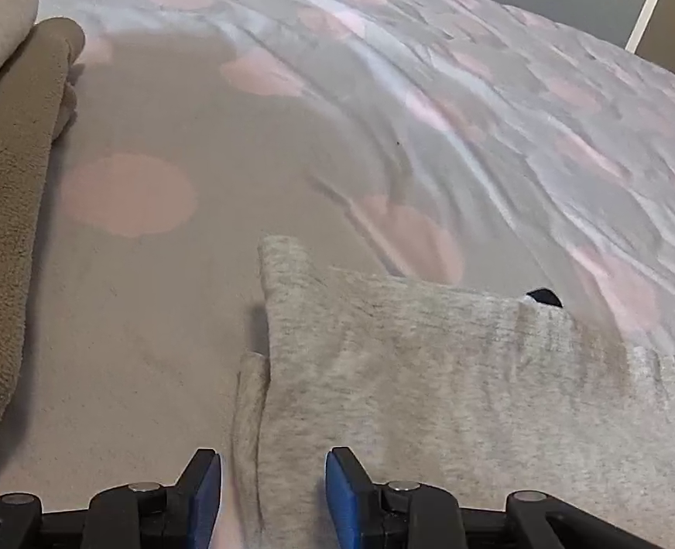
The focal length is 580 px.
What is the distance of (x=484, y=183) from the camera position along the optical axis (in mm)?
367

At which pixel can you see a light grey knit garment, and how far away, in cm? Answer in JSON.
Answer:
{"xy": [505, 396], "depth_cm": 21.2}

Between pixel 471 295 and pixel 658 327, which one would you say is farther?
pixel 658 327

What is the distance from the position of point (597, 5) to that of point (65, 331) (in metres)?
1.726

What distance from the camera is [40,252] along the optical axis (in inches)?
8.90

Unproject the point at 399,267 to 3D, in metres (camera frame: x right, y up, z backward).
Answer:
(0.029, 0.003, -0.275)

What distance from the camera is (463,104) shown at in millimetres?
455

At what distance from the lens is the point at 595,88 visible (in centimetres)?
64.0

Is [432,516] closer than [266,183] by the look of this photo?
Yes

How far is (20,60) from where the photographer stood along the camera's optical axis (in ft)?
0.784

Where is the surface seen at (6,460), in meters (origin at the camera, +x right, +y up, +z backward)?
(-0.108, -0.060, -0.160)

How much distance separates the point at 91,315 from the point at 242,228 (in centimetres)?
8.6

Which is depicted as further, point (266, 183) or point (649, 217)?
point (649, 217)

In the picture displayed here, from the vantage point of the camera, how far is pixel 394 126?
38.9 centimetres

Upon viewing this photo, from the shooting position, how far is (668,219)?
0.416 meters

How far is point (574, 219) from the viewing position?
14.58 inches

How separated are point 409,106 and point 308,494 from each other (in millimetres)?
328

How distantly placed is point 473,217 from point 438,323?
12.9 cm
